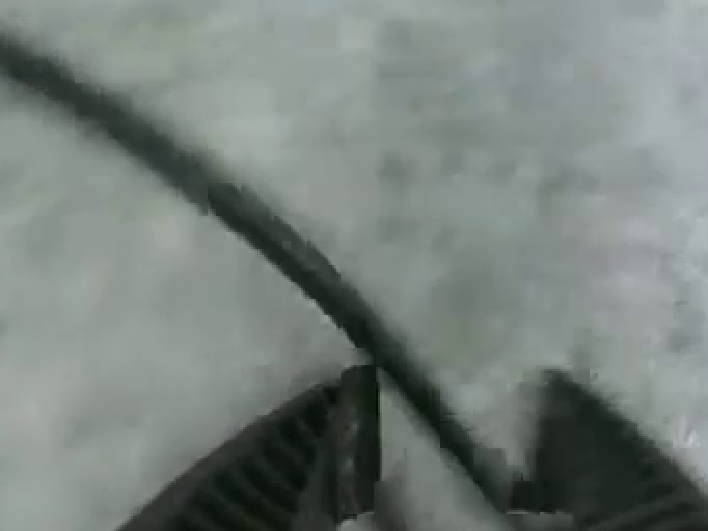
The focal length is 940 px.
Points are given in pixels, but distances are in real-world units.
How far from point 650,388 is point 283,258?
0.267 ft

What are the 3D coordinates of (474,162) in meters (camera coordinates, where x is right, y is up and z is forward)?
(0.019, 0.016, 0.148)

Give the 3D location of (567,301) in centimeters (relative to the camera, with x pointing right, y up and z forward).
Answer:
(3.7, -0.6, 16.2)

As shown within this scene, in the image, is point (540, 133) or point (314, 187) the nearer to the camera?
point (314, 187)

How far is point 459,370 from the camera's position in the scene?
5.99 inches

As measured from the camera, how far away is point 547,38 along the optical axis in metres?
0.15

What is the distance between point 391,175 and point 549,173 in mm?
32

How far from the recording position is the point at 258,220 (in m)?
0.13

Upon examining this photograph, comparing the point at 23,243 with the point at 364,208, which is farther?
the point at 364,208

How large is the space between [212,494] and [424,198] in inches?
2.38

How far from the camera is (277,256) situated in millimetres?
132

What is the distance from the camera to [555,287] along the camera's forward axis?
0.16 meters

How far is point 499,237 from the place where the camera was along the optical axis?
0.501 feet

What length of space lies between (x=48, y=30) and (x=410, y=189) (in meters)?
0.06

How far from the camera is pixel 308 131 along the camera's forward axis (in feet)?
0.43

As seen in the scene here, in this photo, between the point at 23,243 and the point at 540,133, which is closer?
the point at 23,243

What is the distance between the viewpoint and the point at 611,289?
0.17m
